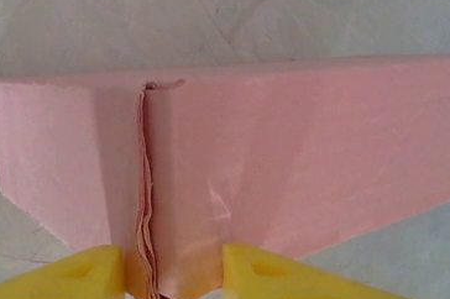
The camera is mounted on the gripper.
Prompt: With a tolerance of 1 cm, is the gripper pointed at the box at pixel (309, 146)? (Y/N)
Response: N

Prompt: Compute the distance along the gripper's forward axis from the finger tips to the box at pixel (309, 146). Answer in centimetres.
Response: 1.9

